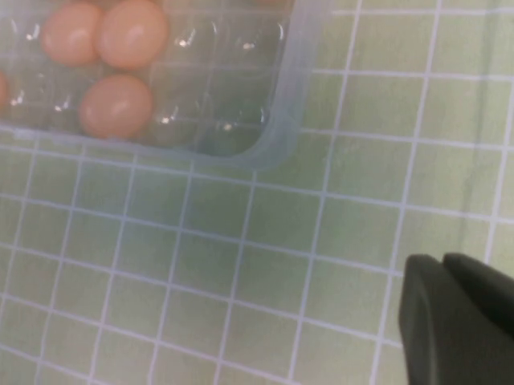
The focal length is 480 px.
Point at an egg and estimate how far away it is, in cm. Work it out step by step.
Location: (116, 106)
Endpoints: (79, 106), (152, 106)
Apparent size = 152 - 79 = 73 px
Real size ≈ 4.8 cm
Depth = focal length × real size / apparent size = 480 × 4.8 / 73 = 31.6 cm
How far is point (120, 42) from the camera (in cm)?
32.8
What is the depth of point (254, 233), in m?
0.317
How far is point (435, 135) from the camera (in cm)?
28.1
